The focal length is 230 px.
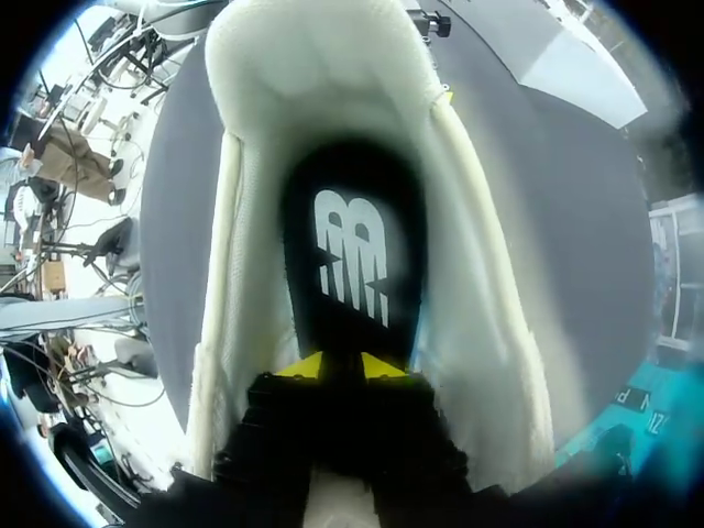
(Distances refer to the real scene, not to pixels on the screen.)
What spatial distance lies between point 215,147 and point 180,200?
1.92 inches

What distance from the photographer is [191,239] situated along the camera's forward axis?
141 millimetres

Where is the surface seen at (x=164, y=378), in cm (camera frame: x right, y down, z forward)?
(-16.2, 10.1, 14.3)

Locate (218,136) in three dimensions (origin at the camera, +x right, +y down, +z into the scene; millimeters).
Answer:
(-99, -101, 141)

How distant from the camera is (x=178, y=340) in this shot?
14.1cm

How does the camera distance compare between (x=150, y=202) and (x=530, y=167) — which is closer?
(x=530, y=167)

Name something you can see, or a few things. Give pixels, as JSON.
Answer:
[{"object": "insole", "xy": [353, 242]}]

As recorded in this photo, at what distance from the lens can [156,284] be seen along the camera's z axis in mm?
144

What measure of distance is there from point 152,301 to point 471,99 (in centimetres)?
30.7

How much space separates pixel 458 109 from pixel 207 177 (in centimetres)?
19.2

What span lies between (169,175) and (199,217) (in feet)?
0.20

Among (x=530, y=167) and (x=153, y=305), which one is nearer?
(x=530, y=167)

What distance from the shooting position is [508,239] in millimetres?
123

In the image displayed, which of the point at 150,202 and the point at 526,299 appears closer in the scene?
the point at 526,299

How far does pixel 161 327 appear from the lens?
0.14 m

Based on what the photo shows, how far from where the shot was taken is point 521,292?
0.12 meters

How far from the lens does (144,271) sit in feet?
0.48

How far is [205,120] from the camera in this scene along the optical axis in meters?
0.14
